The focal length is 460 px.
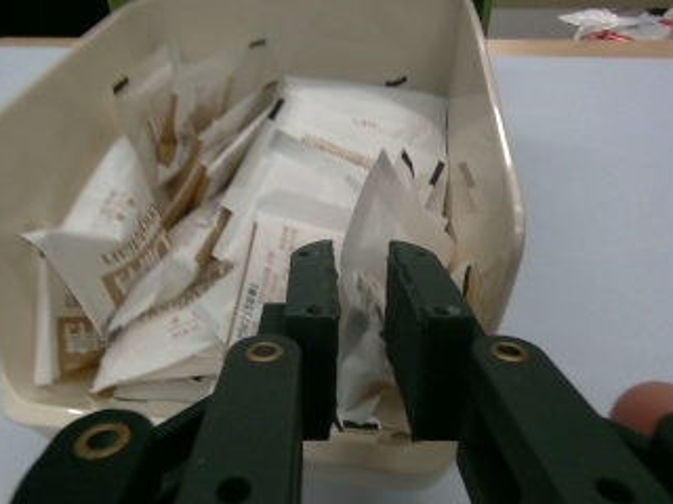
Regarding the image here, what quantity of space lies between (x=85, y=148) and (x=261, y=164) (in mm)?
62

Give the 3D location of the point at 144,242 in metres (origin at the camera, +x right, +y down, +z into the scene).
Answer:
(-0.067, -0.003, 0.157)

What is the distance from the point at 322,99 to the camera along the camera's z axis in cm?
18.0

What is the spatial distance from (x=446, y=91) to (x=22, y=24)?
1.428m

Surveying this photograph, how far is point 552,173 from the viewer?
276mm

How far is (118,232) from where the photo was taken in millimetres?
146

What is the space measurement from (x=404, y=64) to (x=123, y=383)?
157mm

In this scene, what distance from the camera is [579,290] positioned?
212mm

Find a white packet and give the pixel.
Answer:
(373, 211)

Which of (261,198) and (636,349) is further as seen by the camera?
(636,349)

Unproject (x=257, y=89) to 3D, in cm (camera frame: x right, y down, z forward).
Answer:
(-3.3, -6.9, 19.1)

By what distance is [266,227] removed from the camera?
13.9cm

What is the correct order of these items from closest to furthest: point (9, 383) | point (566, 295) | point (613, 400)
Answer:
1. point (9, 383)
2. point (613, 400)
3. point (566, 295)

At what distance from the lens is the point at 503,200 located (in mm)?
92

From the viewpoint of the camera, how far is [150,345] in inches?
5.70

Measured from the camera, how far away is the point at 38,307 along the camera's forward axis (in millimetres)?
138

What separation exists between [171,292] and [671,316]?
206 mm

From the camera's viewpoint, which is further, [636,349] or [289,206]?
[636,349]
